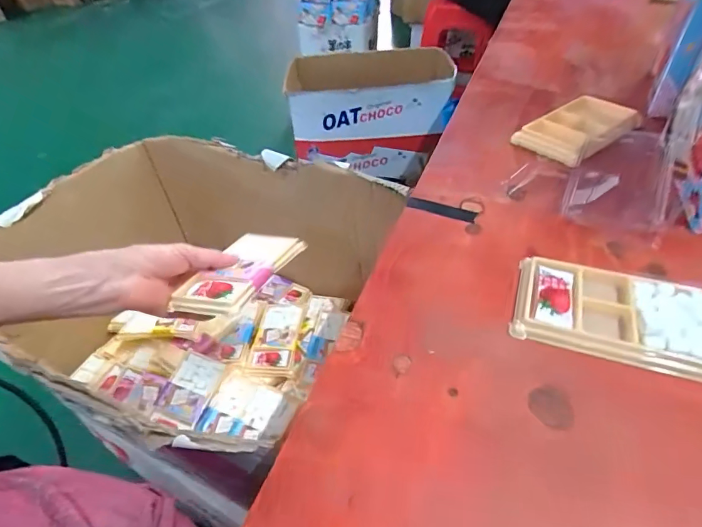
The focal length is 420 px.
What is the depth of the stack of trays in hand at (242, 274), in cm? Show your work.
Edge pixels: (168, 311), (307, 245)
Physical size ≈ 15.5 cm
Size in pixels = √((307 − 168)² + (311 − 245)²) = 154 px
Distance from the camera = focal length × physical size / size in pixels = 420 × 15.5 / 154 = 42.3 cm
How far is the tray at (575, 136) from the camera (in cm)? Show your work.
Edge pixels: (510, 141), (641, 118)
Physical size ≈ 15.3 cm
Size in pixels = √((641 − 510)² + (141 − 118)²) = 133 px
Distance from the camera = focal length × physical size / size in pixels = 420 × 15.3 / 133 = 48.3 cm
